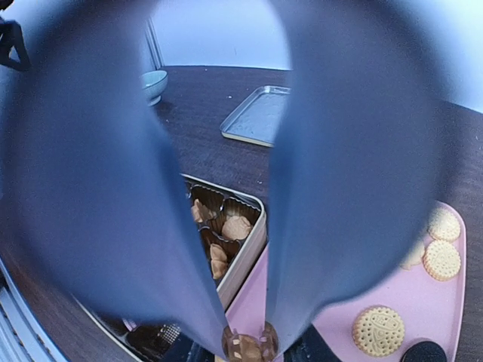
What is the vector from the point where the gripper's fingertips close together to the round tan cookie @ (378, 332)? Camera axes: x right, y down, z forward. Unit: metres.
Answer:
0.115, 0.080, 0.084
